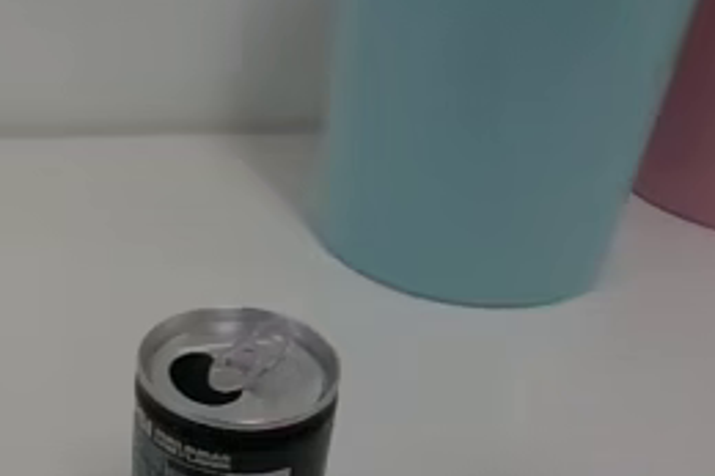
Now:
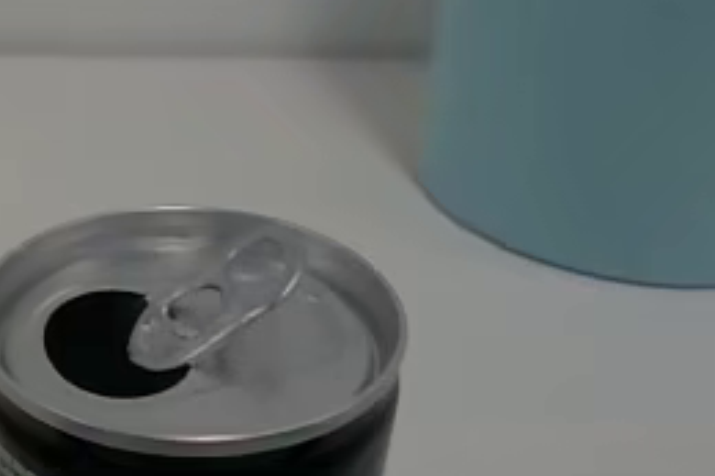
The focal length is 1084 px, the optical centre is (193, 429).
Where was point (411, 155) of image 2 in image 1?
[314, 213]
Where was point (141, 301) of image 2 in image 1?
[210, 357]
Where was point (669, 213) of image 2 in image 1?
[492, 259]
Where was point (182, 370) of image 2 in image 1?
[239, 391]
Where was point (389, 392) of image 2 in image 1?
[333, 398]
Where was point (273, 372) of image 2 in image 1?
[282, 390]
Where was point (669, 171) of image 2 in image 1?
[490, 232]
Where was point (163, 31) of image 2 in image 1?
[117, 115]
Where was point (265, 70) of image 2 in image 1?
[198, 143]
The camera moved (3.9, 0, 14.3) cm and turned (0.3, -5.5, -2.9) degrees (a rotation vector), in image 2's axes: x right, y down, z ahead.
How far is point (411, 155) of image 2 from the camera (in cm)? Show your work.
Match in image 1: (314, 213)
Lens distortion: small
With the camera's turn undone = (314, 213) rotated by (-0.3, 5.5, 2.9) degrees = (431, 225)
Parallax in y = 225 - 155 = 70 px
Pixels from centre = 225 - 429 = -204 px
Depth = (focal length * move down - pixels from centre * move ahead) / parallax = (1084 * 0 - (-204) * 14.3) / 70 = (0 - (-2917.2)) / 70 = 2917.2 / 70 = 41.7 cm
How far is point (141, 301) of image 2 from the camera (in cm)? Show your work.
Match in image 1: (210, 357)
Lens distortion: small
With the camera's turn undone = (210, 357) rotated by (-0.3, 5.5, 2.9) degrees = (318, 366)
Parallax in x = 318 - 141 = 177 px
Pixels from centre = 318 - 193 = 125 px
Depth = (focal length * move right - pixels from centre * move ahead) / parallax = (1084 * 3.9 - 125 * 14.3) / 177 = (4227.6 - 1787.5) / 177 = 2440.1 / 177 = 13.8 cm
